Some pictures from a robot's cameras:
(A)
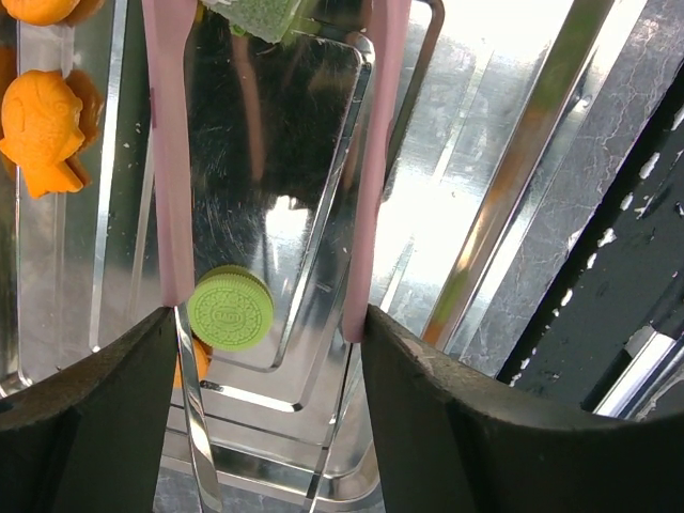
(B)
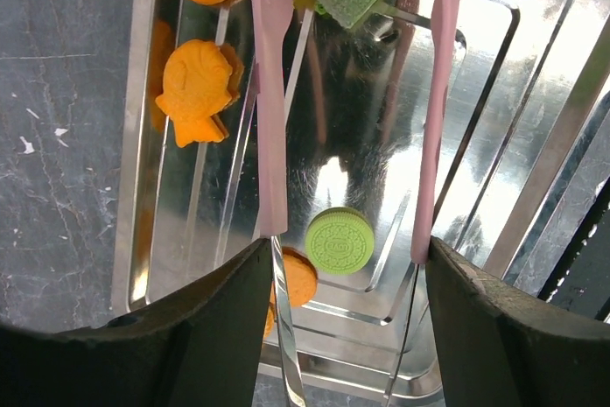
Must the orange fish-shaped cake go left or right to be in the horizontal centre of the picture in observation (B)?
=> Right
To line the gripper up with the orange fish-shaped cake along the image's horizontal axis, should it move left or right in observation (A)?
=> Left
